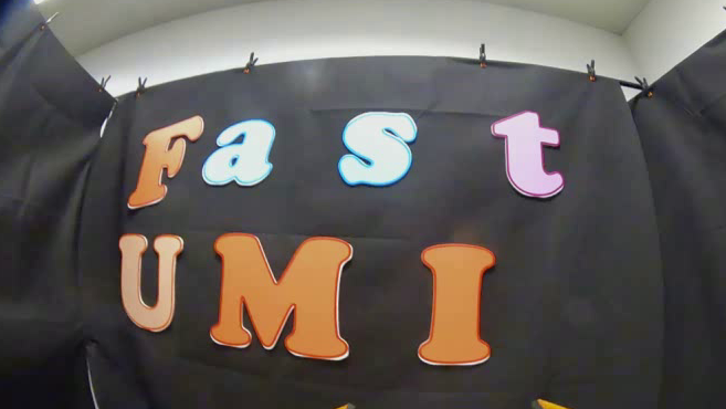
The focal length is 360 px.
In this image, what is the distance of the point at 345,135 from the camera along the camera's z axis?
887 mm

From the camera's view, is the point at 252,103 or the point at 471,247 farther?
the point at 252,103

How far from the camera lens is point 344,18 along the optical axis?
54.53 inches

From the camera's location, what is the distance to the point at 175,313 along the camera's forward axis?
0.801 metres

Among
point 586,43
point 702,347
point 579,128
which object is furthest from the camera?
point 586,43

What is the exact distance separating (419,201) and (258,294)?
441 millimetres

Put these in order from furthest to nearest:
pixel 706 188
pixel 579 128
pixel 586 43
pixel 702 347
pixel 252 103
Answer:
pixel 586 43, pixel 252 103, pixel 579 128, pixel 706 188, pixel 702 347

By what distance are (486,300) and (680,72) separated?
0.999 m

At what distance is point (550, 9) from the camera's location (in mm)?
1541

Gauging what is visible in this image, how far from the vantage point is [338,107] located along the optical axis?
0.932m

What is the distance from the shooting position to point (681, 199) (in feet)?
2.049

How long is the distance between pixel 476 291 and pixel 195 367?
733 mm

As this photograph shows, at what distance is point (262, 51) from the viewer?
4.100 feet

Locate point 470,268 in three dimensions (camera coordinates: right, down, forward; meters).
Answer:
(0.229, 0.154, 0.722)

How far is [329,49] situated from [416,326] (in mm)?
1165

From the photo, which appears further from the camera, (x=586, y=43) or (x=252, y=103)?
(x=586, y=43)

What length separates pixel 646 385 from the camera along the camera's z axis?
0.526 m

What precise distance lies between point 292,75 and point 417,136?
0.470 meters

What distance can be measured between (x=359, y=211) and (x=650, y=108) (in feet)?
3.143

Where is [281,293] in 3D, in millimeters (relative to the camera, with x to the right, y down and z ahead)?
(-190, 218, 759)

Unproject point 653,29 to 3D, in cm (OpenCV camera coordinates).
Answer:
(144.3, -118.6, 119.8)

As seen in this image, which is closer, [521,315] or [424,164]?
[521,315]

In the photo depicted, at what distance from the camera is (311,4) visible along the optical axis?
4.715ft
